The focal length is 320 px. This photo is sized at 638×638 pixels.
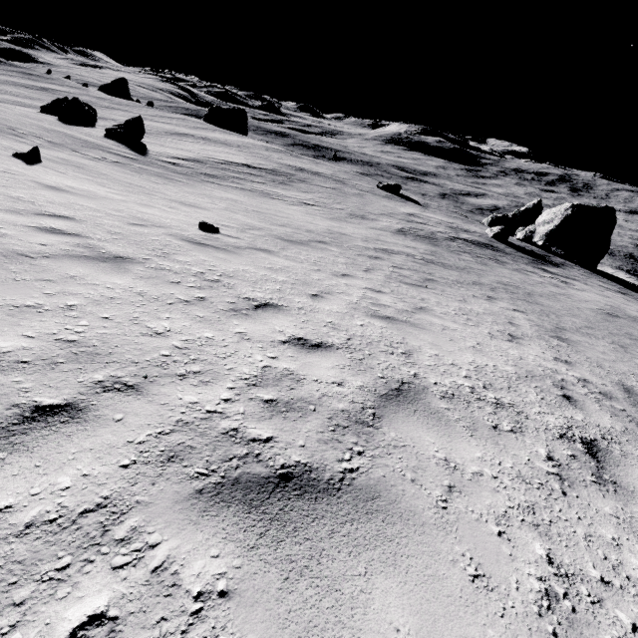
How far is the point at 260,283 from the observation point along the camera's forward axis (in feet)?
17.4

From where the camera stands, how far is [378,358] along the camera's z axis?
390 cm

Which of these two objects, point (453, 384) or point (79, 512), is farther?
point (453, 384)

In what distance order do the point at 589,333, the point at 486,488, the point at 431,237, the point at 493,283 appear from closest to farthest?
the point at 486,488
the point at 589,333
the point at 493,283
the point at 431,237

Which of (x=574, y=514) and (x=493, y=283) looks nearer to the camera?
(x=574, y=514)

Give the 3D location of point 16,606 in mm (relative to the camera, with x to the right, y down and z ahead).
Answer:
(-988, 939, 1042)

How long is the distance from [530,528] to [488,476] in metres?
0.41

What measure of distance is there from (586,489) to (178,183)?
58.2 ft

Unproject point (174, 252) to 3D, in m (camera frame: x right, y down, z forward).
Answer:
(-2.47, -1.13, 5.46)

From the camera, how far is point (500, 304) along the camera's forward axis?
10.5m

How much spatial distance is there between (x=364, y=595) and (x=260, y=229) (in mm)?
10645

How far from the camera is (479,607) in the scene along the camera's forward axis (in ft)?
5.06

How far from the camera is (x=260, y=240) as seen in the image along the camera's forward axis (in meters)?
9.37

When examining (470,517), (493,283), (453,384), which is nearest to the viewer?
(470,517)

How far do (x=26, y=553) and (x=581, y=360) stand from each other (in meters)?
9.19

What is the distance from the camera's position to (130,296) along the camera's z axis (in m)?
3.44

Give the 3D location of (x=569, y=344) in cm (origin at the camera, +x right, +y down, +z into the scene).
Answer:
(626, 64, 797)

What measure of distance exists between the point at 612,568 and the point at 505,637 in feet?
4.00

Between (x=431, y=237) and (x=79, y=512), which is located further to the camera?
(x=431, y=237)

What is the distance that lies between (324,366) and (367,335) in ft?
4.62

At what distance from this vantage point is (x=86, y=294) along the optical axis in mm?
3193

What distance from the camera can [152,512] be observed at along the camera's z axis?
1.45 meters

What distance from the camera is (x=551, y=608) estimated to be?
1.66 meters
